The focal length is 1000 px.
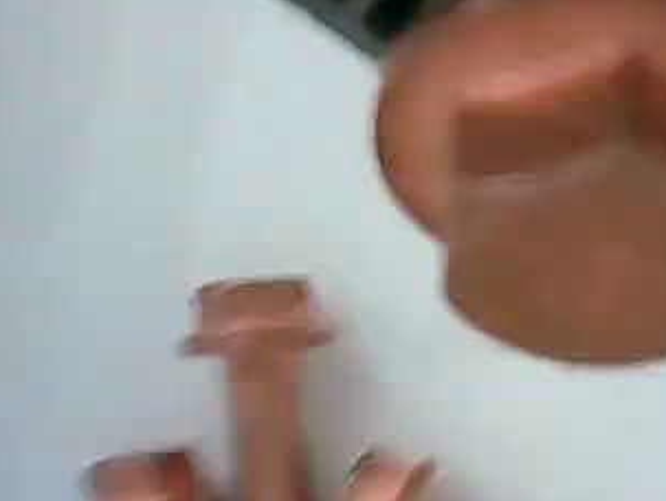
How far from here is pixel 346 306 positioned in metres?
0.281

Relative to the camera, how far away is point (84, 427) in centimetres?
27.6

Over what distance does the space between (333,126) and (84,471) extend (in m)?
0.119

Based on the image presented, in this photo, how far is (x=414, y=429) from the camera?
0.282 meters

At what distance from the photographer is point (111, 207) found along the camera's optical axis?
276 mm

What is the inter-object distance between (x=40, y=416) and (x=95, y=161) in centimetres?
7.2

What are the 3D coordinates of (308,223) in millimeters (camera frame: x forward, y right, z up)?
(280, -7, 8)

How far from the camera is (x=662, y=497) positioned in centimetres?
28.8

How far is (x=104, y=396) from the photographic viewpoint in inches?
10.88

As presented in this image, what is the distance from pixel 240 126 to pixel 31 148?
57mm

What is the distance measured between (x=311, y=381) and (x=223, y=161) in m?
0.066

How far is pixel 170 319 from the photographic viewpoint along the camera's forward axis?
0.278 m

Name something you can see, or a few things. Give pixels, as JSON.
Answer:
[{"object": "copper bolt", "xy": [605, 170]}]

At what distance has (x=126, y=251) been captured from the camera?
0.909 ft

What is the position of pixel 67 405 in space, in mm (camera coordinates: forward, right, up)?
(276, -74, -43)
